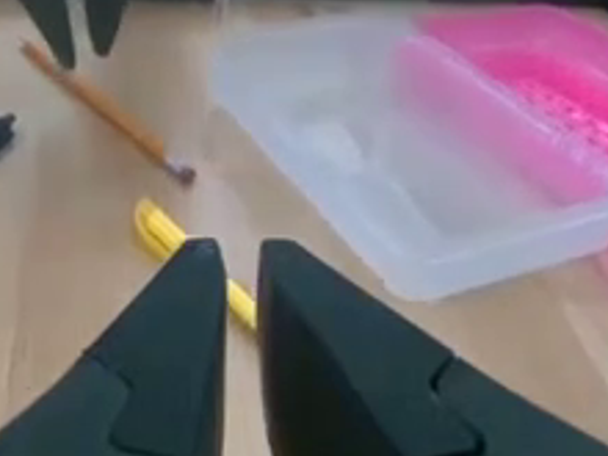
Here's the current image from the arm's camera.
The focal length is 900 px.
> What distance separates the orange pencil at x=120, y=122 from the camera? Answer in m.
0.487 m
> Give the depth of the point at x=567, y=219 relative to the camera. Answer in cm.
41.3 cm
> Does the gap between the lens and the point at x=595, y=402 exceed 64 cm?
no
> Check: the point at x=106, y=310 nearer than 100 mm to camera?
no
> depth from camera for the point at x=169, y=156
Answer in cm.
47.1 cm
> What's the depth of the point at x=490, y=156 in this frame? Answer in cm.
51.3 cm
